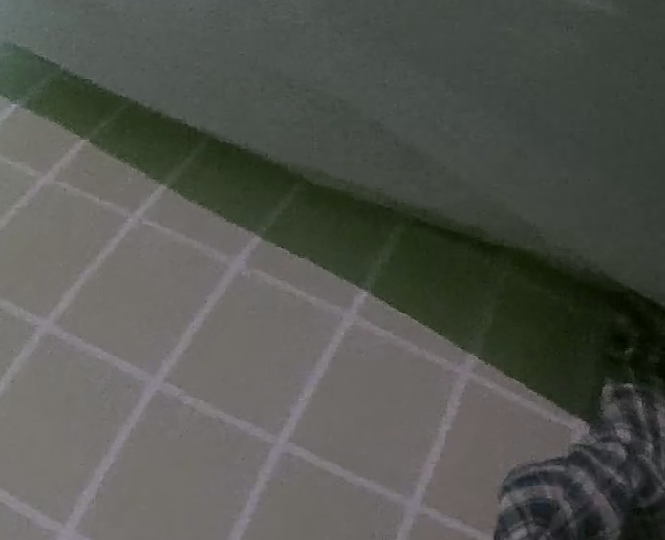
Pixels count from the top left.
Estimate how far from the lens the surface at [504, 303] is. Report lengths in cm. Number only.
22
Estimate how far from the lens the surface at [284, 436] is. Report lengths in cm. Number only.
18
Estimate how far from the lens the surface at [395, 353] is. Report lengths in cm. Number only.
20
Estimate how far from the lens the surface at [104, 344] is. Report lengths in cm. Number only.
19
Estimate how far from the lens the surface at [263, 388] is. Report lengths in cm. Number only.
19
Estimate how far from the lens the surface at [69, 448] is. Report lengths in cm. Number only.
17
